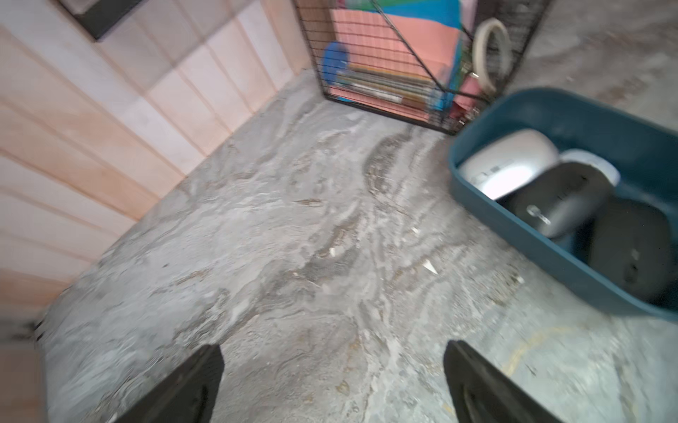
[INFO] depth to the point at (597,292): 0.209 m
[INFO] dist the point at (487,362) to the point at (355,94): 0.439 m
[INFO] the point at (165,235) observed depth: 0.448 m
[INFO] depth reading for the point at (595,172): 0.244 m
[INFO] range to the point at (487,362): 0.079 m
